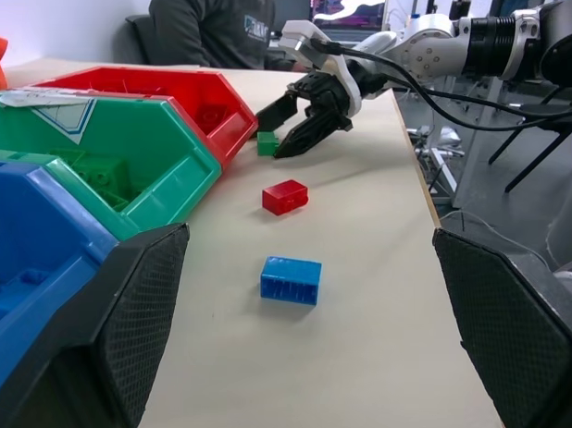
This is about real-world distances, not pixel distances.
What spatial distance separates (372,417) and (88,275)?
0.130 m

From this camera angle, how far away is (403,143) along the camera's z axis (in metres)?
0.404

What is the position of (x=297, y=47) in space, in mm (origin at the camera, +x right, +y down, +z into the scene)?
(11, -161, 348)

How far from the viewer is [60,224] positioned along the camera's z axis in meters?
0.157

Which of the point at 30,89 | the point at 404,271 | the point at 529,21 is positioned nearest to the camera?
the point at 404,271

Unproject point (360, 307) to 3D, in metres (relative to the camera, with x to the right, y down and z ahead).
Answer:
(0.040, 0.051, 0.197)

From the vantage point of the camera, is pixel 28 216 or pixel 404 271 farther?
pixel 404 271

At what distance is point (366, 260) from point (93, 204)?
0.520 ft

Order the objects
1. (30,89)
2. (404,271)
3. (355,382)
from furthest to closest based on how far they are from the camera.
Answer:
(30,89)
(404,271)
(355,382)

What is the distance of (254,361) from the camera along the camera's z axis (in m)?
0.168

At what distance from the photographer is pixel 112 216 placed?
173 millimetres

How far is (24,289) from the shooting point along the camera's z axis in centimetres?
15.9

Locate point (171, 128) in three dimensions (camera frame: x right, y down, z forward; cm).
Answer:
(-8.1, -6.1, 25.8)

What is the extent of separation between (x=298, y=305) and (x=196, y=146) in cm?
13.9

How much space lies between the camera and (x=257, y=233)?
0.259 meters

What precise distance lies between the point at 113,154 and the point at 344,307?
203 millimetres

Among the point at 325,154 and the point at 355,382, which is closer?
the point at 355,382

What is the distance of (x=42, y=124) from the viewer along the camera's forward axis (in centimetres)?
27.5

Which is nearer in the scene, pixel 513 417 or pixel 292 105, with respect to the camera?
pixel 513 417

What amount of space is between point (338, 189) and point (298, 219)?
0.059m

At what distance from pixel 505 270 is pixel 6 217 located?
193 mm

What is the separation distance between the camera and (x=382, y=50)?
0.371 meters

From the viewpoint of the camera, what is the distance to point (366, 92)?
0.391m
